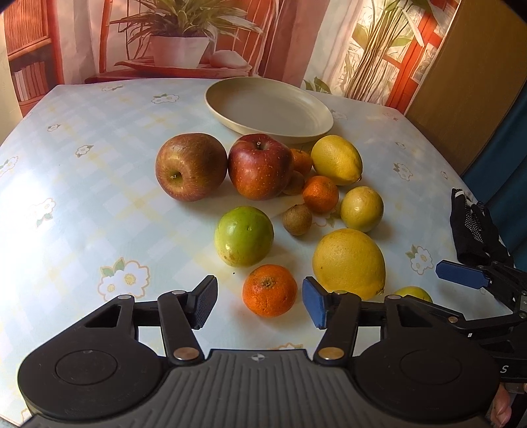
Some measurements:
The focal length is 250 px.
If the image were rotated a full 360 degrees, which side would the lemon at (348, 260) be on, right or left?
Right.
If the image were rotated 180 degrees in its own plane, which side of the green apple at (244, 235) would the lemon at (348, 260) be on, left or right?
Left.
